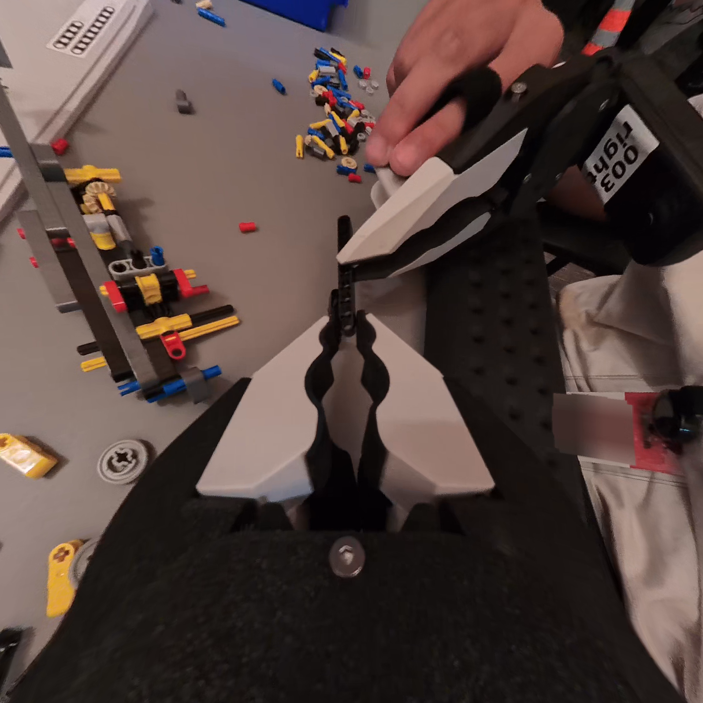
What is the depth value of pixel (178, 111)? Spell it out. Two hundred twenty-two millimetres.
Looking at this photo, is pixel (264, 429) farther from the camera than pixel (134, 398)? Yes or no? No.
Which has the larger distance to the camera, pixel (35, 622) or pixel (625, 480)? Pixel (625, 480).
